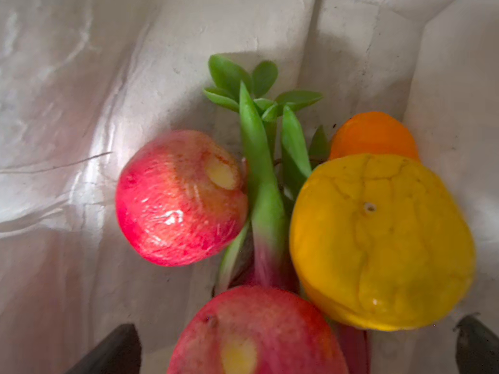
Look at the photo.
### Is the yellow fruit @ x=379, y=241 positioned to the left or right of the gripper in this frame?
Right

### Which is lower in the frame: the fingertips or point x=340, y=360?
Point x=340, y=360

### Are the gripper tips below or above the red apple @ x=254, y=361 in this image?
Above

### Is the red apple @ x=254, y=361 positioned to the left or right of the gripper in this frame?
Left

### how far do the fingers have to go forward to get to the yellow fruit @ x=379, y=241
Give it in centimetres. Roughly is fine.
1 cm

